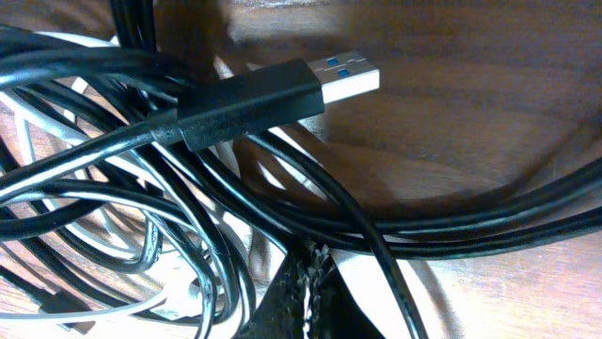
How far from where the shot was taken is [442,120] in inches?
2.74

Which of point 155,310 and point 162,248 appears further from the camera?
point 155,310

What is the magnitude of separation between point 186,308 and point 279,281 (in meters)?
0.075

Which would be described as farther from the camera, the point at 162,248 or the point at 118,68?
the point at 162,248

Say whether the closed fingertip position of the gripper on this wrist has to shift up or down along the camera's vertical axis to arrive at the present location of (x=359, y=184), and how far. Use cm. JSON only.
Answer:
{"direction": "up", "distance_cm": 3.1}

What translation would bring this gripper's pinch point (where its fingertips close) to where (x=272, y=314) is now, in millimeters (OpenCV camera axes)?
(-5, -6, -35)

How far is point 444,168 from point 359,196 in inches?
0.89

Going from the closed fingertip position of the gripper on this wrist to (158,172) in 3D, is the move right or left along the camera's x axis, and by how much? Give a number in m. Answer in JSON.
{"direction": "left", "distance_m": 0.032}

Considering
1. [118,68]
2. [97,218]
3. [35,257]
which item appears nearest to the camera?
[118,68]

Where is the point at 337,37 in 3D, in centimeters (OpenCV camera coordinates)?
(0.9, -2.9, 6.8)

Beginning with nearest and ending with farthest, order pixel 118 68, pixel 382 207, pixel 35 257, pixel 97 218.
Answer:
1. pixel 118 68
2. pixel 382 207
3. pixel 97 218
4. pixel 35 257

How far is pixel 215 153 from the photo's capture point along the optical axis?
85 mm

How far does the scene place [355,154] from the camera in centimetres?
7.9

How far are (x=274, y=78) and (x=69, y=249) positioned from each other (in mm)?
131

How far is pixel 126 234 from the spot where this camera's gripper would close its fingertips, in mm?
69

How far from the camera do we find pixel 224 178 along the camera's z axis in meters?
0.079

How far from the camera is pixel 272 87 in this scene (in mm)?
60

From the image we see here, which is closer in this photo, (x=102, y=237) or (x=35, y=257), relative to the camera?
(x=102, y=237)

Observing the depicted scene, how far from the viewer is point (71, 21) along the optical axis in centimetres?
8.5

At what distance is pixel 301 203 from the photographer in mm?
89

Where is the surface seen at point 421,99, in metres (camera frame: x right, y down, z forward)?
(0.028, -0.016, 0.069)

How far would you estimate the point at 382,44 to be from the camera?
6.6cm

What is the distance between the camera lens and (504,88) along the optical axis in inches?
2.50

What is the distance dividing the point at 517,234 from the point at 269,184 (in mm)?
65

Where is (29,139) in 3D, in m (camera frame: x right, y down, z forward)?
(-0.096, -0.010, 0.108)

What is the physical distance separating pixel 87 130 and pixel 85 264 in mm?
72
